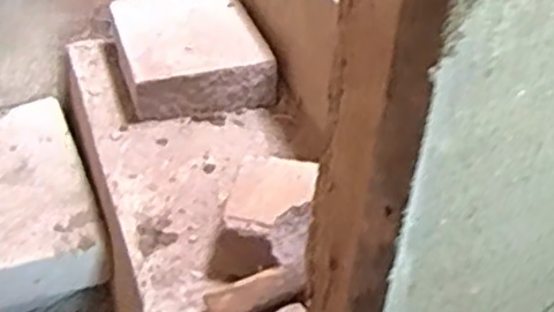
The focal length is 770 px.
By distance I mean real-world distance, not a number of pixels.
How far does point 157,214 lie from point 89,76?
1.162 ft

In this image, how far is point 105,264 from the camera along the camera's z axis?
104.2cm

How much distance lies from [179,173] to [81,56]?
35.0 cm

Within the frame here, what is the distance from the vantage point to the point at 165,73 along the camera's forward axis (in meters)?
1.053

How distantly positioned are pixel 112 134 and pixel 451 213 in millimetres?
773

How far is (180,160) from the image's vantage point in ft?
3.356

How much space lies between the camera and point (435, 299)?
391mm

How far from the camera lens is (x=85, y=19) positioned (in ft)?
4.081

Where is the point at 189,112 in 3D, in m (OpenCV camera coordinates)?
(-0.124, -0.062, 1.092)

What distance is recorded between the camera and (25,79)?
1.259 m

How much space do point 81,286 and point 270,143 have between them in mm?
326

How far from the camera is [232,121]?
3.594 feet

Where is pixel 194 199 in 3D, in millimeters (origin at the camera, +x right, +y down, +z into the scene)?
(-104, 54, 960)

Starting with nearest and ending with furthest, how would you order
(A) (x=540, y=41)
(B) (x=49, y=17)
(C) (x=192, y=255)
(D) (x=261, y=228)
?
(A) (x=540, y=41)
(D) (x=261, y=228)
(C) (x=192, y=255)
(B) (x=49, y=17)

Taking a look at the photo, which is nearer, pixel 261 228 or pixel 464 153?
pixel 464 153

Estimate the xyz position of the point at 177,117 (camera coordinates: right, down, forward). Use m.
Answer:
(-0.143, -0.055, 1.092)

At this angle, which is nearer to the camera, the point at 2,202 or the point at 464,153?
the point at 464,153

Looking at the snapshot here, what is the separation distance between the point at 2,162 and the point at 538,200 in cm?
94.2

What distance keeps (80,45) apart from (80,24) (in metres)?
0.034

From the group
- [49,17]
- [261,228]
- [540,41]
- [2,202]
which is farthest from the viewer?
[49,17]

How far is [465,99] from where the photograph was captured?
310 mm

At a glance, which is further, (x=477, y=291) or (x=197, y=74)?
(x=197, y=74)

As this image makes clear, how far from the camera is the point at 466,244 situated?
1.217 ft
